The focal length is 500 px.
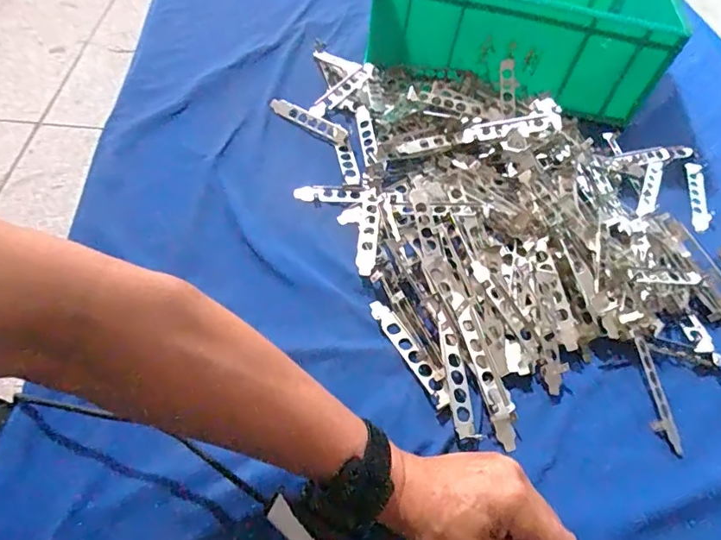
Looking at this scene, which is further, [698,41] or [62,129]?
[62,129]

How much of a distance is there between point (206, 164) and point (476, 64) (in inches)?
15.41

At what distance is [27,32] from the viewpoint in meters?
1.79

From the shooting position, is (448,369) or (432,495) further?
(448,369)

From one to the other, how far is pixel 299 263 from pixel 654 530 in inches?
14.89

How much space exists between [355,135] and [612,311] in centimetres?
36.0

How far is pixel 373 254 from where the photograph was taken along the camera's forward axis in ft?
1.65

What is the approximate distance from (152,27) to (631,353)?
75.2cm

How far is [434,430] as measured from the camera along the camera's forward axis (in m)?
0.41

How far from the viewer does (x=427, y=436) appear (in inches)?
16.16

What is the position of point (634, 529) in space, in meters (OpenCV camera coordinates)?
(0.212, 0.201, 0.378)

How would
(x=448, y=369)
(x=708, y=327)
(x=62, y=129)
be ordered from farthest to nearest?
1. (x=62, y=129)
2. (x=708, y=327)
3. (x=448, y=369)

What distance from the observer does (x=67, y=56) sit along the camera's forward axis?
1.81 metres

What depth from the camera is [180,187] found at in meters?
0.55

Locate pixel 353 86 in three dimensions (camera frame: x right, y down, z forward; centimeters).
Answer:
(-0.9, -24.9, 67.4)

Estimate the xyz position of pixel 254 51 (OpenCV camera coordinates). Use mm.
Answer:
(-153, -316, 721)

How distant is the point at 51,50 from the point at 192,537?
1995 mm

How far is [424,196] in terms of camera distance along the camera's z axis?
21.58 inches

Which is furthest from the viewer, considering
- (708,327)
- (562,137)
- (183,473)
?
(562,137)

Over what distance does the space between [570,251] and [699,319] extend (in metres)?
0.15

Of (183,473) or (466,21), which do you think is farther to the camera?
(466,21)

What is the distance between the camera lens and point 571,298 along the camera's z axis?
495 mm

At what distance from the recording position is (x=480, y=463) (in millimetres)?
338
